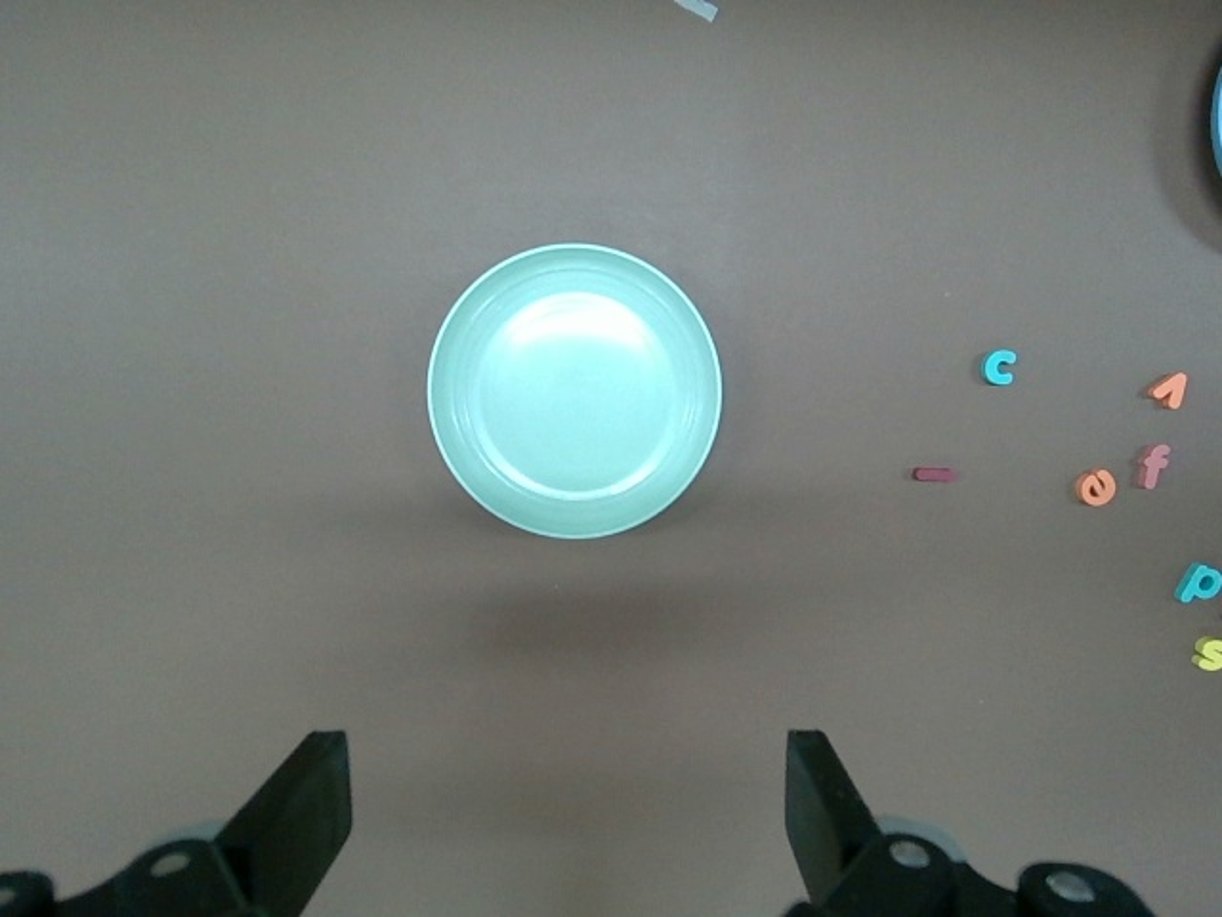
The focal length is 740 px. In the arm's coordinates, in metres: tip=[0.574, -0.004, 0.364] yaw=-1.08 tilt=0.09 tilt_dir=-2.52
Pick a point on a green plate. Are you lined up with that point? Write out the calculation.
Green plate: pixel (575, 373)
Spot straight below the gripper: (596, 465)
Error right in the image: about -0.013 m
Error up in the image: about 0.065 m
Image right, in the arm's axes = (cos(yaw), sin(yaw)) = (cos(-1.08), sin(-1.08)) = (0.471, -0.882)
Image up, in the arm's axes = (-sin(yaw), cos(yaw)) = (0.882, 0.471)
Move = error right * image right + error up * image up = -0.013 * (0.471, -0.882) + 0.065 * (0.882, 0.471) = (0.051, 0.042) m
Goal = tip + move = (0.574, -0.004) + (0.051, 0.042) = (0.625, 0.038) m
Length of the move = sqrt(0.051^2 + 0.042^2) = 0.066 m
Lined up (within 0.02 m)? 0.066 >= 0.02, so no
